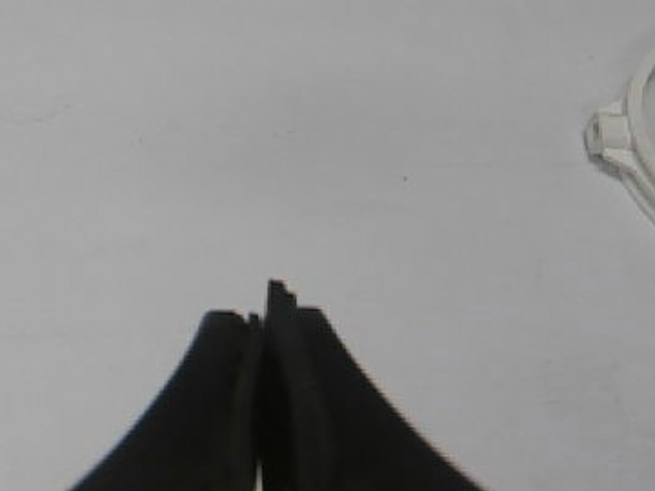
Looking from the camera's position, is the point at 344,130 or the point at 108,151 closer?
the point at 108,151

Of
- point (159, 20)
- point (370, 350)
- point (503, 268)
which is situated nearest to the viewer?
point (370, 350)

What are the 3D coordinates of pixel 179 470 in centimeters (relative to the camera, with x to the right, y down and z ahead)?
(-1.3, 2.0, 8.1)

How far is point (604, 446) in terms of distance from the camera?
1.093 ft

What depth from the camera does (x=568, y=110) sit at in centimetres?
40.4

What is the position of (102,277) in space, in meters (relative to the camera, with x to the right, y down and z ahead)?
(-0.084, 0.012, 0.332)

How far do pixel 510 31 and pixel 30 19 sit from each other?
0.222 m

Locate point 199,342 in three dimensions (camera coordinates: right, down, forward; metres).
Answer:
(-0.016, 0.012, 0.113)

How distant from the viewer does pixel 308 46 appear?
0.400 meters

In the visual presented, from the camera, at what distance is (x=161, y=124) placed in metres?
0.368

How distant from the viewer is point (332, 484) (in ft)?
0.261

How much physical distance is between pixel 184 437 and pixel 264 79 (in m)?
0.313

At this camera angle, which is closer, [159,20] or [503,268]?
[503,268]

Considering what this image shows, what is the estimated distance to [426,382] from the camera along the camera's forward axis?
334 millimetres

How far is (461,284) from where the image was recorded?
355 mm

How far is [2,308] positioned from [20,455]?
0.054 metres

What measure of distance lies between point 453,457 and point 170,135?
0.547 ft

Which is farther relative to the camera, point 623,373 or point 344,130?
point 344,130

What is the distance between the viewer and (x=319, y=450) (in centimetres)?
8.6

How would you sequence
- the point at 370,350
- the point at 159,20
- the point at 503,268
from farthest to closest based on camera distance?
1. the point at 159,20
2. the point at 503,268
3. the point at 370,350

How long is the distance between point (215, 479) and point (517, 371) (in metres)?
0.274

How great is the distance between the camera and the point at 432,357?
33.9 cm

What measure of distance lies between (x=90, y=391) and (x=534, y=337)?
165 mm
